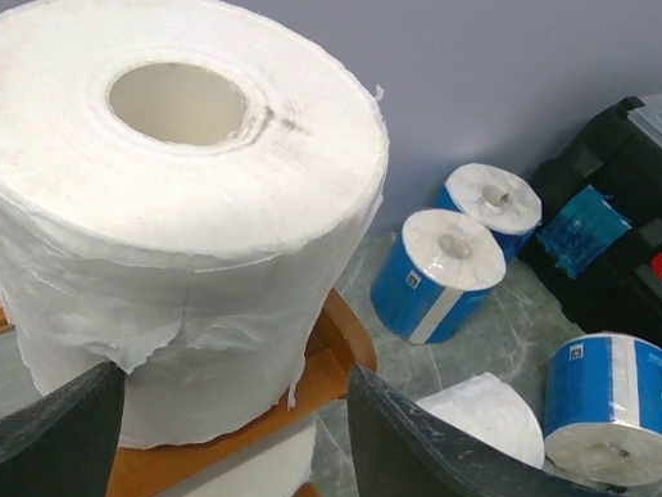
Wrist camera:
1. Sorting the printed roll at (444, 269) and the plain white roll at (86, 122) by pixel x in ascending order, which comes first, the printed roll at (444, 269) or the plain white roll at (86, 122)?
The plain white roll.
2. Scanning the image like a line of English text, which would you come to first, the printed roll at (444, 269) or the plain white roll at (86, 122)?
The plain white roll.
